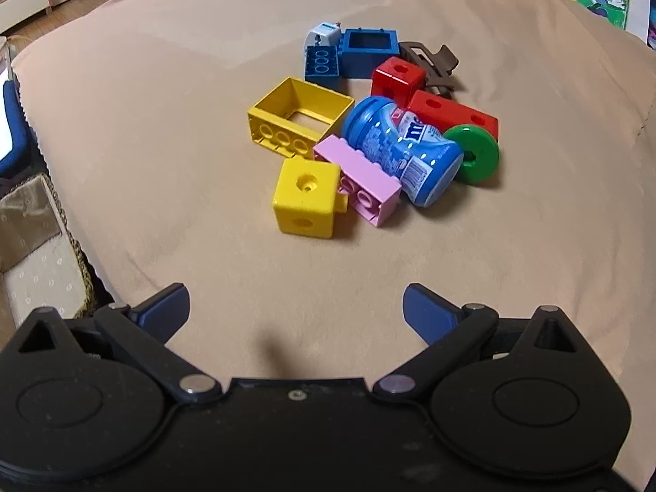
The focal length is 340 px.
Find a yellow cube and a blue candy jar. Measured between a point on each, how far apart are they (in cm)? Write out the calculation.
Yellow cube: pixel (307, 201), depth ≈ 20.0 cm
Blue candy jar: pixel (402, 151), depth ≈ 20.7 cm
Offset in the image plane ≈ 6.8 cm
Depth offset = 20.7 - 20.0 = 0.7 cm
Total distance = √(offset in the image plane² + depth offset²) = √(6.8² + 0.7²) = 6.8 cm
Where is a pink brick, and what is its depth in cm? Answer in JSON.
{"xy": [359, 183], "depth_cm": 20.9}
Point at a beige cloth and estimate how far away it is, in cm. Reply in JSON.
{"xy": [181, 94], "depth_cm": 32.6}
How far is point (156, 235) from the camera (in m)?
0.241
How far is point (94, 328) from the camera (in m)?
0.075
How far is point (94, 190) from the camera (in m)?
0.272
